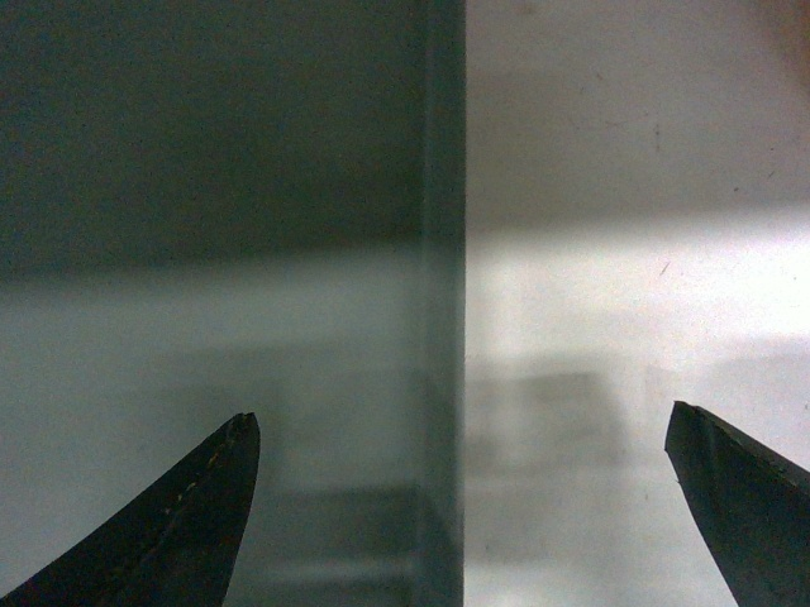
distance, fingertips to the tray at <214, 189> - 87 mm.
